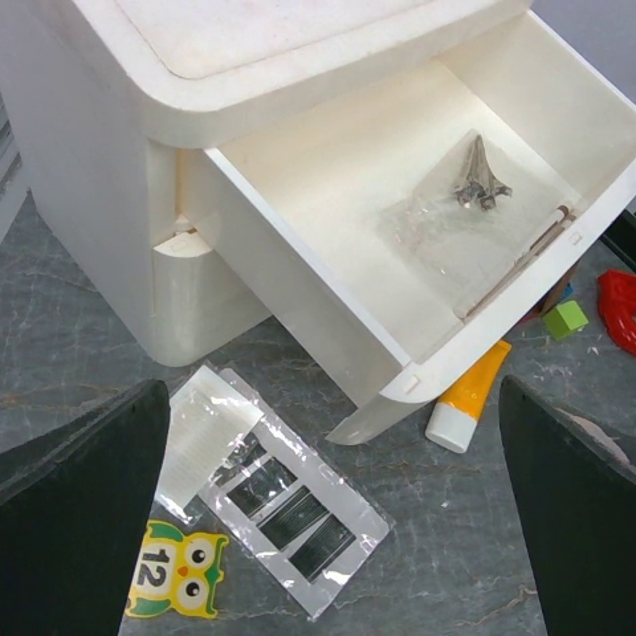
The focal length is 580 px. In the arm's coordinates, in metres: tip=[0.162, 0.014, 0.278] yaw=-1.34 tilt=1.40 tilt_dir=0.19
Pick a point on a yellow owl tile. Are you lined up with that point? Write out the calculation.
Yellow owl tile: at (179, 575)
Spot straight below the gripper: (233, 540)
Error right in the image ≈ -0.031 m
Error up in the image ≈ -0.023 m
Image right, in the arm's axes = (cos(yaw), sin(yaw)) = (cos(-1.34), sin(-1.34)) = (0.229, -0.973)
Image up, in the arm's axes = (-sin(yaw), cos(yaw)) = (0.973, 0.229)
Move = error right × image right + error up × image up = -0.031 × (0.229, -0.973) + (-0.023) × (0.973, 0.229) = (-0.029, 0.025) m
New position = tip + move = (0.162, 0.014) + (-0.029, 0.025) = (0.133, 0.039) m
Distance to move = √((-0.029)² + 0.025²) = 0.038 m
Lined up (within 0.02 m)? 0.038 ≥ 0.02, so no
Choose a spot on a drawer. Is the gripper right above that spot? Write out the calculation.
Drawer: at (398, 277)
Spot straight below the gripper: (233, 540)
Error right in the image ≈ 0.064 m
Error up in the image ≈ 0.114 m
Image right, in the arm's axes = (cos(yaw), sin(yaw)) = (cos(-1.34), sin(-1.34)) = (0.229, -0.973)
Image up, in the arm's axes = (-sin(yaw), cos(yaw)) = (0.973, 0.229)
Move = error right × image right + error up × image up = 0.064 × (0.229, -0.973) + 0.114 × (0.973, 0.229) = (0.126, -0.036) m
New position = tip + move = (0.162, 0.014) + (0.126, -0.036) = (0.288, -0.022) m
Distance to move = √(0.126² + (-0.036)²) = 0.131 m
Lined up (within 0.02 m)? 0.131 ≥ 0.02, so no
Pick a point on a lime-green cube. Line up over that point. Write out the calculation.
Lime-green cube: at (566, 318)
Spot straight below the gripper: (233, 540)
Error right in the image ≈ 0.276 m
Error up in the image ≈ 0.193 m
Image right, in the arm's axes = (cos(yaw), sin(yaw)) = (cos(-1.34), sin(-1.34)) = (0.229, -0.973)
Image up, in the arm's axes = (-sin(yaw), cos(yaw)) = (0.973, 0.229)
Move = error right × image right + error up × image up = 0.276 × (0.229, -0.973) + 0.193 × (0.973, 0.229) = (0.251, -0.224) m
New position = tip + move = (0.162, 0.014) + (0.251, -0.224) = (0.413, -0.210) m
Distance to move = √(0.251² + (-0.224)²) = 0.336 m
Lined up already (within 0.02 m)? 0.336 ≥ 0.02, so no
